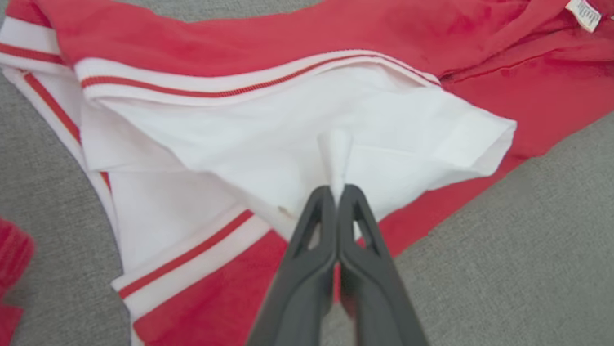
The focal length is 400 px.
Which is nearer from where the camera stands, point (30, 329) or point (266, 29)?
point (30, 329)

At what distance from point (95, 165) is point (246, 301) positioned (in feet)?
0.229

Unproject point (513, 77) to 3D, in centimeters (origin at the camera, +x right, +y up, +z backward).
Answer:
(12.6, 5.8, -23.9)

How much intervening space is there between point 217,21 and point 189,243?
0.103m

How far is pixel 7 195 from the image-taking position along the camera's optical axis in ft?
0.425

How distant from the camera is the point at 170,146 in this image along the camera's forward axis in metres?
0.141

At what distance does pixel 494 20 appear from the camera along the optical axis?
0.246 m

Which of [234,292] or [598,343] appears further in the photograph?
[598,343]

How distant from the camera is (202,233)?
14.2 centimetres

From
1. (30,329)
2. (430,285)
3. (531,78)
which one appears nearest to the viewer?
(30,329)

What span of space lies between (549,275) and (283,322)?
0.621ft

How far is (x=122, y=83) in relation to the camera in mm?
147

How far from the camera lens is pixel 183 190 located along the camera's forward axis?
147mm

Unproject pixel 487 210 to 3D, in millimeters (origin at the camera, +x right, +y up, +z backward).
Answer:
(92, -19, -201)

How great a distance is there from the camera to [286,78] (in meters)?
0.176

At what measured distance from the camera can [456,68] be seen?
0.219 meters

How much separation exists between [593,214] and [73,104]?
0.899 feet

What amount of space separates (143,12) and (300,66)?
0.068 m

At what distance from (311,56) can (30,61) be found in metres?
0.110

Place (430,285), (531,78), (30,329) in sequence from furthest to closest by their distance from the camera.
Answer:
(531,78), (430,285), (30,329)

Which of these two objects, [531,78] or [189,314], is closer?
[189,314]

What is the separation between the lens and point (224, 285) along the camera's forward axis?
0.139 m

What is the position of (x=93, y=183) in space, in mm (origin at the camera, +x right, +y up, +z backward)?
(-73, -4, -139)
